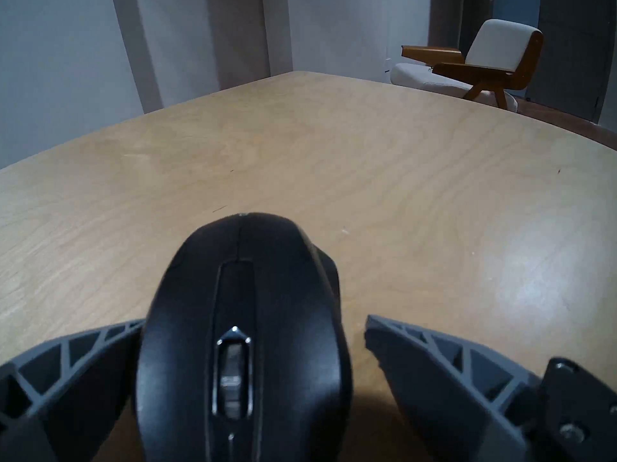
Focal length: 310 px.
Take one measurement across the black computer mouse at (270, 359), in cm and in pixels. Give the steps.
True size ≈ 5.7 cm
Edge pixels: (140, 341), (351, 371)
Apparent size = √((351 − 140)² + (371 − 341)²) = 213 px
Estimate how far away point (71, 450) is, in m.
0.062
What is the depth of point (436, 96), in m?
0.331
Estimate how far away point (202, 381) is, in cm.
7.5
